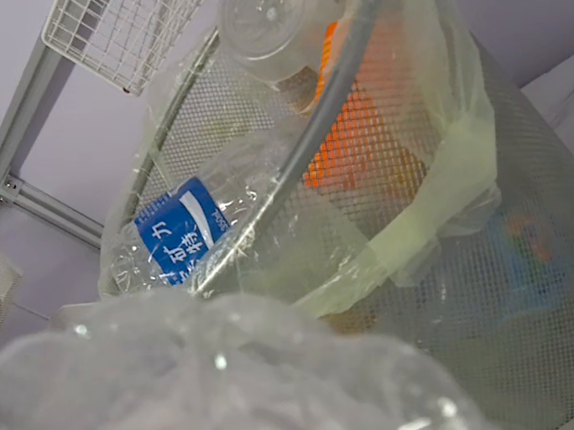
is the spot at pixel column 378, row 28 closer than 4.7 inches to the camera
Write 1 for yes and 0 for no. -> 0
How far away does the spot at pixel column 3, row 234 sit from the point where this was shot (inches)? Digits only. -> 33.0
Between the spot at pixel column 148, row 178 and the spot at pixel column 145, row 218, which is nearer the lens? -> spot at pixel column 145, row 218
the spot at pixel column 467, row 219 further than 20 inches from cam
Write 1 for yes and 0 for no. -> 0
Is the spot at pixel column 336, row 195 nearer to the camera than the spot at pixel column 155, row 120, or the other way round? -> spot at pixel column 336, row 195
